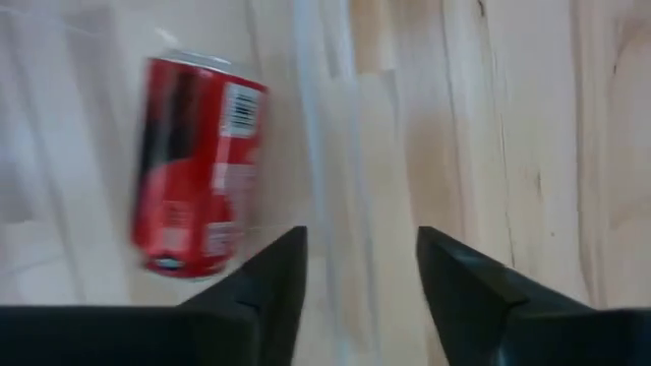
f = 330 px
What's the camera depth reading for the red soda can at pixel (193, 167)? Answer: roughly 6.3 inches
Need to know the nearer one: point (164, 133) or point (633, 260). Answer: point (164, 133)
What's the distance from my viewpoint to point (48, 303)? Answer: roughly 10.1 inches
How much distance separates the camera from point (142, 166)? Answer: roughly 6.4 inches
point (465, 120) further from lens than point (277, 347)
True or false? Answer: true
Tell me the distance between the red soda can at pixel (193, 167) and point (465, 120). Answer: roughly 6.6 inches
What's the depth to point (171, 51)? Answer: roughly 8.7 inches
